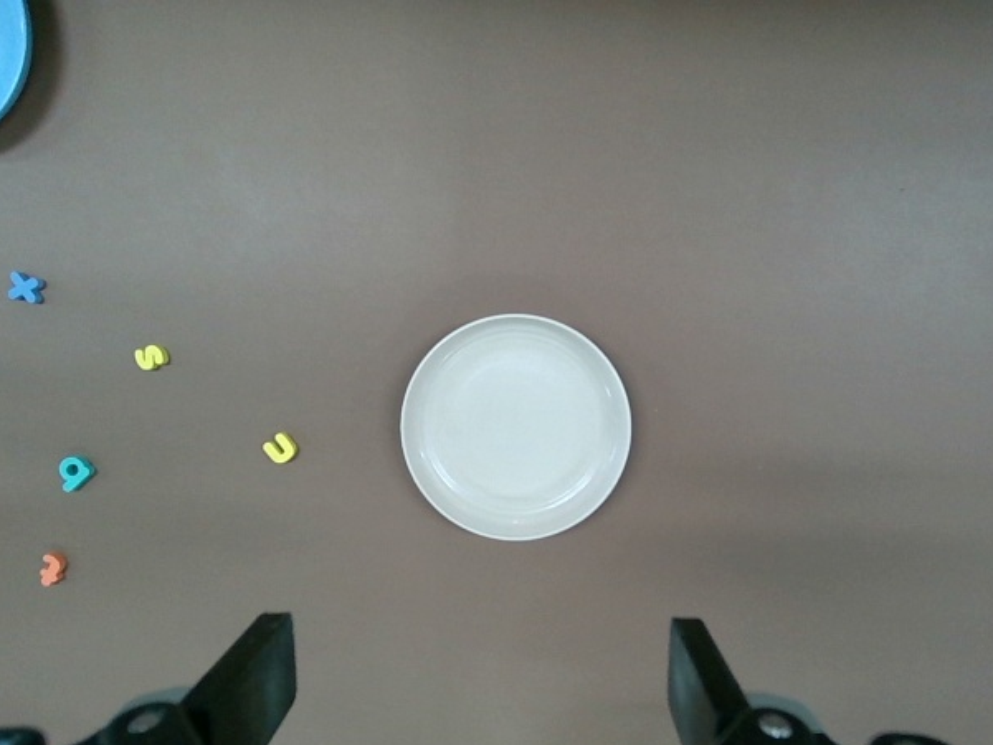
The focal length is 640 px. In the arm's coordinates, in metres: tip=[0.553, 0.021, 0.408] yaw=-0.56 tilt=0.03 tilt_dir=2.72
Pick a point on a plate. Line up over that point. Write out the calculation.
Plate: at (516, 417)
Going straight down, the gripper lands at: (526, 411)
Error right in the picture ≈ -0.009 m
Error up in the picture ≈ -0.004 m
Picture right, in the arm's axes = (cos(yaw), sin(yaw)) = (cos(-0.56), sin(-0.56)) = (0.847, -0.531)
Picture up, in the arm's axes = (-sin(yaw), cos(yaw)) = (0.531, 0.847)
Move = error right · picture right + error up · picture up = -0.009 · (0.847, -0.531) + (-0.004) · (0.531, 0.847) = (-0.010, 0.001) m
New position = tip + move = (0.553, 0.021) + (-0.010, 0.001) = (0.543, 0.022) m
Length of the move = √((-0.010)² + 0.001²) = 0.010 m
Already lined up (within 0.02 m)? 0.010 < 0.02, so yes
